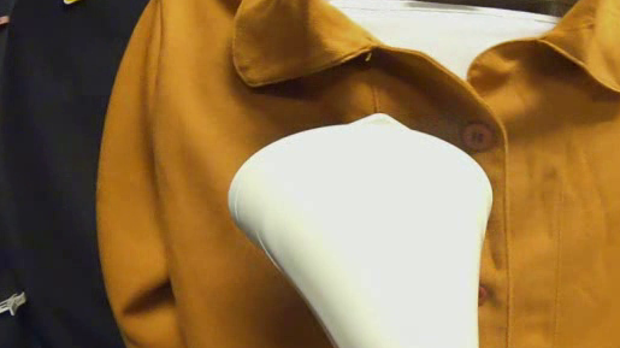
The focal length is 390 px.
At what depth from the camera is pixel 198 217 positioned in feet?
0.700

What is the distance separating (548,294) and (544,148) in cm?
9.7

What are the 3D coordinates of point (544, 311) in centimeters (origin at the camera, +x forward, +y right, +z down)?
(18.4, 13.1, 9.0)

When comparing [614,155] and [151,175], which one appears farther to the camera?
[151,175]

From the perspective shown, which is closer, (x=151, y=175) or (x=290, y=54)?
(x=290, y=54)

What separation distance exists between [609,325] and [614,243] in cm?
6.7

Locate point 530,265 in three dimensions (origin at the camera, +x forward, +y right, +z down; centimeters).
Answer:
(18.5, 11.8, 5.7)

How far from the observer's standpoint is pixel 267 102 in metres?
0.208

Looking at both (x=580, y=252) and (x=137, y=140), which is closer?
(x=580, y=252)

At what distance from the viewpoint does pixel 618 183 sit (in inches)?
6.94

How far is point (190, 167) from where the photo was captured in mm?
212

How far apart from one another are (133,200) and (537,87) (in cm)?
24.4

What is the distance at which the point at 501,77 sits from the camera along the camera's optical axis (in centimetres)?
17.8

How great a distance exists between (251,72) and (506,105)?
133mm

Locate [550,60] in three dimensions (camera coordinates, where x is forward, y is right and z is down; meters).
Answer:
(0.174, 0.122, -0.074)

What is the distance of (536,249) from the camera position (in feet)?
0.605

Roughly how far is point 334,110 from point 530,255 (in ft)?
0.455

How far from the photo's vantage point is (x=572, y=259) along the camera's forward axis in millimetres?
181

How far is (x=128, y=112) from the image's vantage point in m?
0.227

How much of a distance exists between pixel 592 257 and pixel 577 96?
109 millimetres

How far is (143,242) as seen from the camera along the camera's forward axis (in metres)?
0.227
